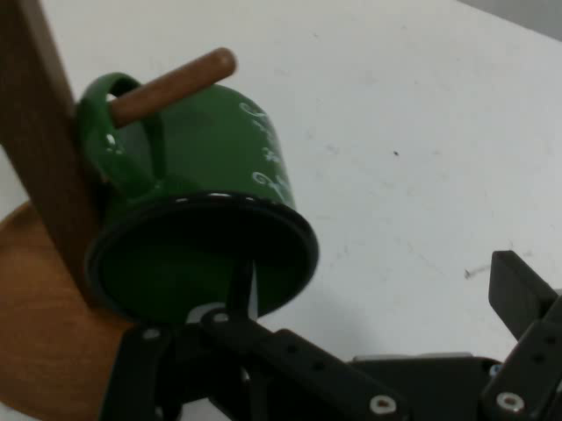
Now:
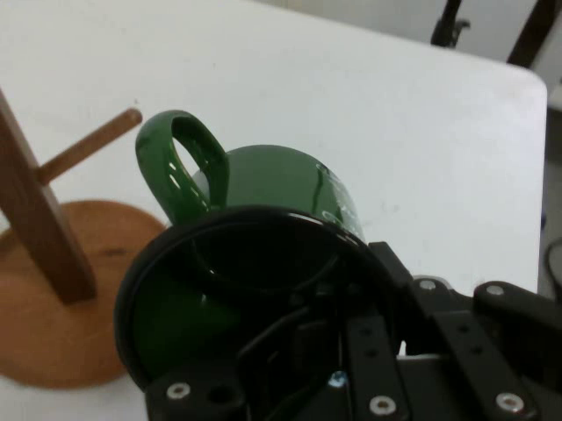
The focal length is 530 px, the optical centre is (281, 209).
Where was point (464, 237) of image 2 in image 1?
out of view
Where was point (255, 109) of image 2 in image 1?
[364, 100]
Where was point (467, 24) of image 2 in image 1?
out of view
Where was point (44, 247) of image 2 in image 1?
[70, 232]
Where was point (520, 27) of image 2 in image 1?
out of view
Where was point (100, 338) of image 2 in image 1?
hidden
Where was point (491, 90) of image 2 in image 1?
out of view
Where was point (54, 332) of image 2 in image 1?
[67, 342]
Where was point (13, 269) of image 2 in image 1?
[36, 248]
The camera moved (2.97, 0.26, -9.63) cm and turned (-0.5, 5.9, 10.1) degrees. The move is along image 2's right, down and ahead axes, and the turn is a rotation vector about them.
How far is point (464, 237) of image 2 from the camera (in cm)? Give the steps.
Match in image 1: out of view, so can't triangulate
Depth ≈ 42.9 cm
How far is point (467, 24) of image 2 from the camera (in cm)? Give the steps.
Match in image 1: out of view, so can't triangulate
Depth ≈ 77.5 cm
